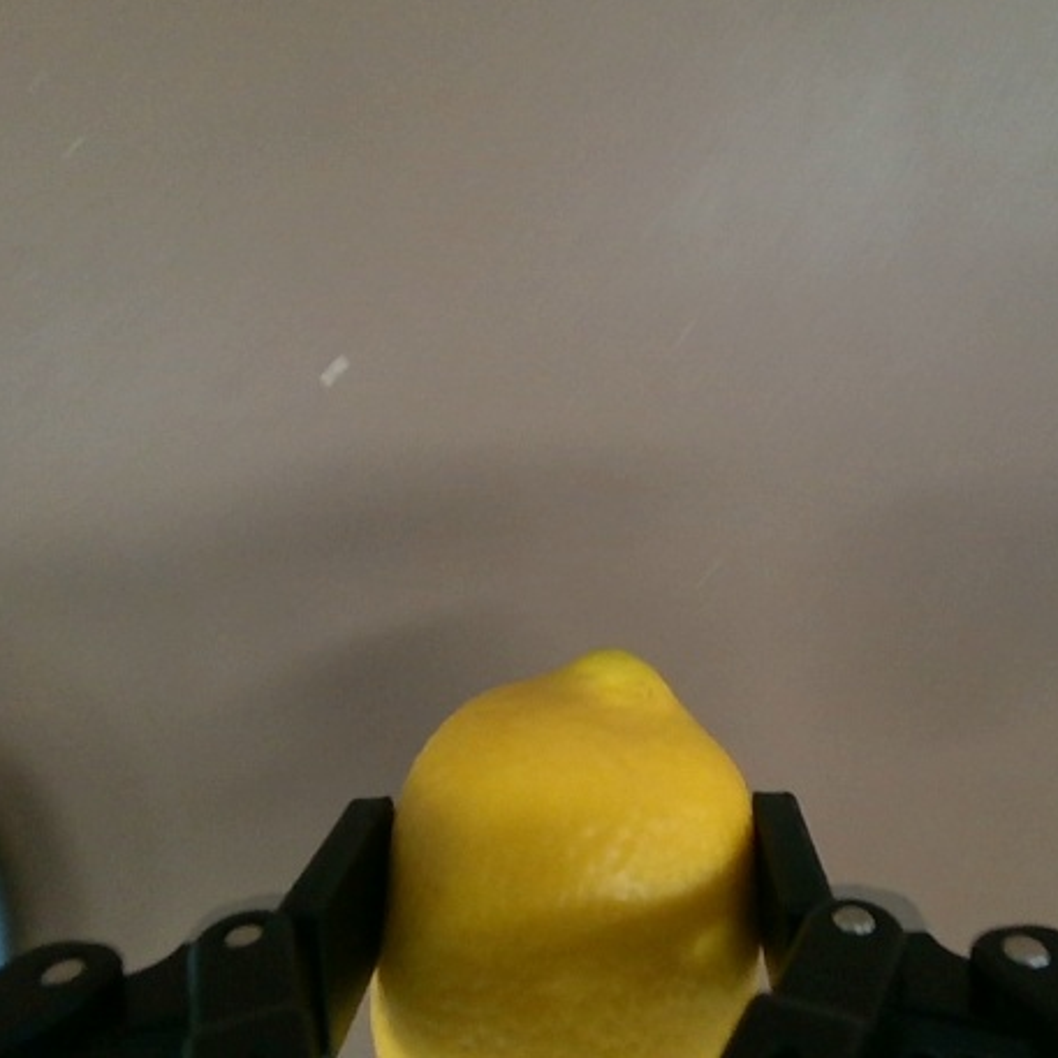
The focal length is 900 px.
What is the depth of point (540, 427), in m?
0.305
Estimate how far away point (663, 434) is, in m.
0.305
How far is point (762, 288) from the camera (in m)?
0.297
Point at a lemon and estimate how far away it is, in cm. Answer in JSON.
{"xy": [570, 890], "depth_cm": 12.4}
